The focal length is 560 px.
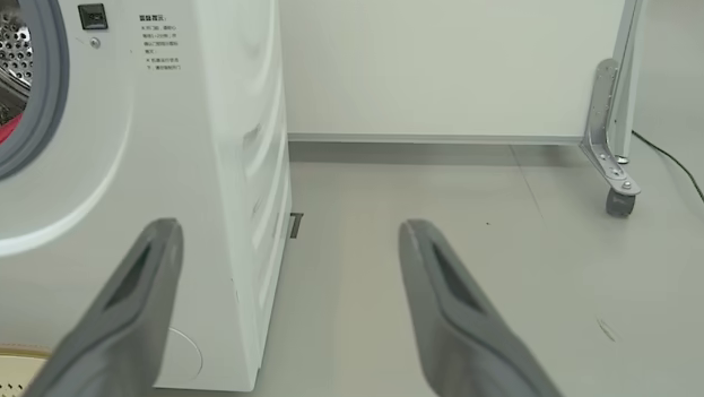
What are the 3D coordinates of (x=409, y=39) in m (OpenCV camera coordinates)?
(0.099, -0.287, 1.040)

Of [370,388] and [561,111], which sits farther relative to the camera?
[561,111]

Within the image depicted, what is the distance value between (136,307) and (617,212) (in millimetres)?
1010

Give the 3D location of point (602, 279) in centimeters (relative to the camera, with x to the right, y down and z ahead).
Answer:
(34.7, 11.5, 82.6)

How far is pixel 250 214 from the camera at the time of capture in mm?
588

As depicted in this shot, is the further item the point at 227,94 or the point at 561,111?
the point at 561,111

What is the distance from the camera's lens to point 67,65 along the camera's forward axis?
1.459 ft

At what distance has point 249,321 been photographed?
589mm

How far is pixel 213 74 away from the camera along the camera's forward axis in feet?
1.456

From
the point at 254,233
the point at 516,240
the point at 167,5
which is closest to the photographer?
the point at 167,5

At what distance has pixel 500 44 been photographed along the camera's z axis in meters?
1.046

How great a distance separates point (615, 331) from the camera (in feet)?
2.405

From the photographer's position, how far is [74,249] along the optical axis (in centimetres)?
51.3

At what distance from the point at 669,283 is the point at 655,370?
0.188 m

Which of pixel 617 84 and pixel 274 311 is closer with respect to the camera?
pixel 274 311

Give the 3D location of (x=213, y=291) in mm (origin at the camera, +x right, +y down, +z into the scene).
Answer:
(-141, 93, 540)

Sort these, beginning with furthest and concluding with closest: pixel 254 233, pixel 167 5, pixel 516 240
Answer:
1. pixel 516 240
2. pixel 254 233
3. pixel 167 5

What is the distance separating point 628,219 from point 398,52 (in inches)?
18.92

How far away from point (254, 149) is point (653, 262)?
23.99 inches

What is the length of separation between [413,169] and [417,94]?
15.7cm

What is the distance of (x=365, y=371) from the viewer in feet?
2.184

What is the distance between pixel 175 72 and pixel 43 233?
22.7 centimetres

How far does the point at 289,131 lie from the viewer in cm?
112.2
